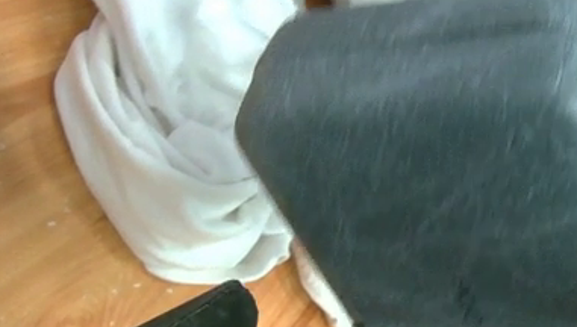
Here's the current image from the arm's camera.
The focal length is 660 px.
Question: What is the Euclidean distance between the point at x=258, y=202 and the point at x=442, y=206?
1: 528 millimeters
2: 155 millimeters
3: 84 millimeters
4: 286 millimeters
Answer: 4: 286 millimeters

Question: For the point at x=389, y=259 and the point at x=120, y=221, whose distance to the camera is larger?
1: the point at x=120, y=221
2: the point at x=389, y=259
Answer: 1: the point at x=120, y=221

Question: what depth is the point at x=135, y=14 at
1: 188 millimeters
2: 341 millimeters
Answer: 2: 341 millimeters

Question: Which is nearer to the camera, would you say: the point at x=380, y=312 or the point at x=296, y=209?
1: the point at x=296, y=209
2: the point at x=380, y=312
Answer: 1: the point at x=296, y=209

